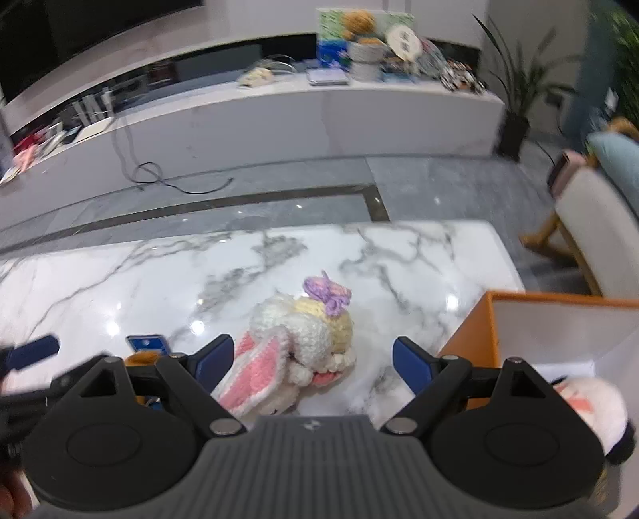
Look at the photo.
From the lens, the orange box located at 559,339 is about 17.1 centimeters away.
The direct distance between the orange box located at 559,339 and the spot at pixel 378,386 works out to 15.5 centimeters.
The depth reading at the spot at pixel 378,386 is 22.3 centimeters.
